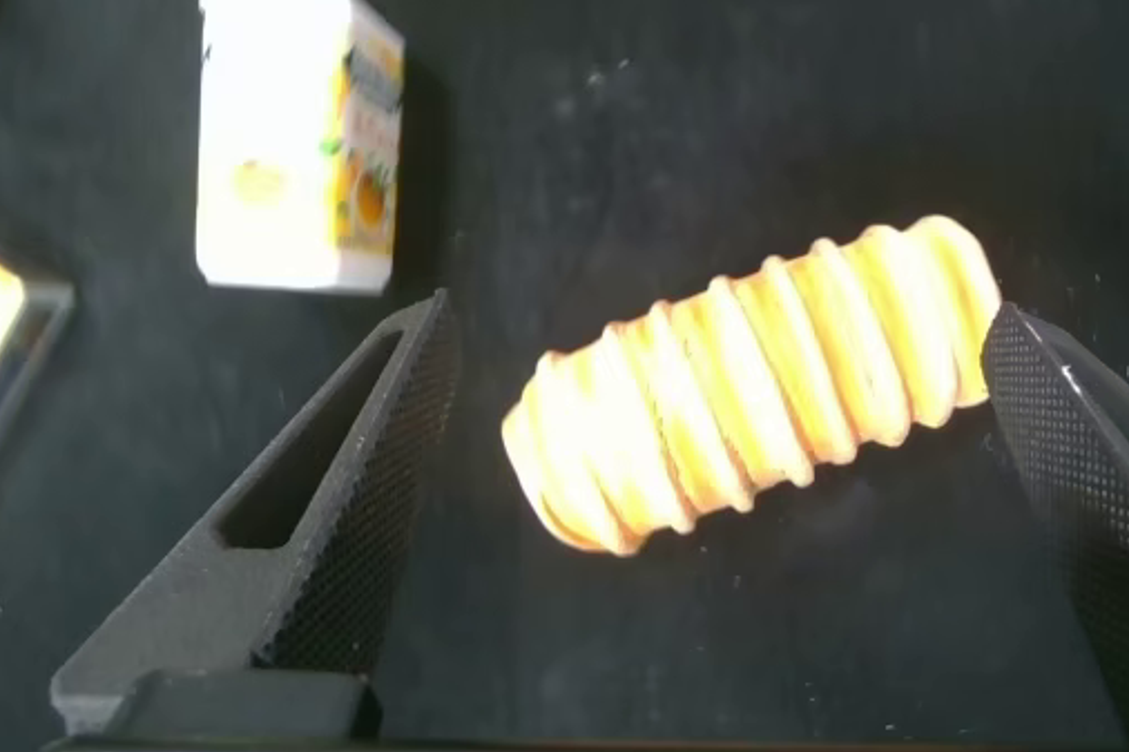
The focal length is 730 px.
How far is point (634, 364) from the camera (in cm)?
19.9
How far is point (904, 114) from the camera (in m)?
0.22
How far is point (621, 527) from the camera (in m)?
0.20
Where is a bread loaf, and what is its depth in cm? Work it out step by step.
Pixel: (750, 387)
Opposite edges: (522, 483), (994, 283)
Size in pixels = sqrt((994 - 522)**2 + (483 - 283)**2) = 513 px
True size ~ 13.9 cm
Depth = focal length * true size / size in pixels = 730 * 13.9 / 513 = 19.8 cm
